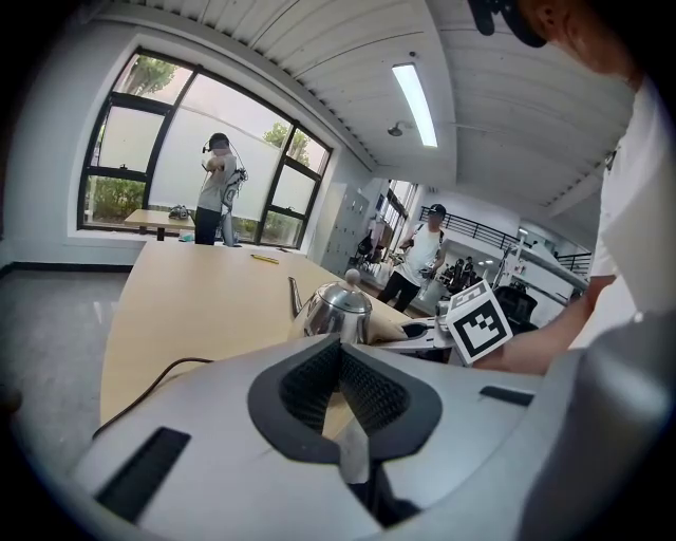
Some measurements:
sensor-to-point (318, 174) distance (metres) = 2.83
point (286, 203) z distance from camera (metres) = 2.65
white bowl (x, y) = not in frame
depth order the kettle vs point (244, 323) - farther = point (244, 323)
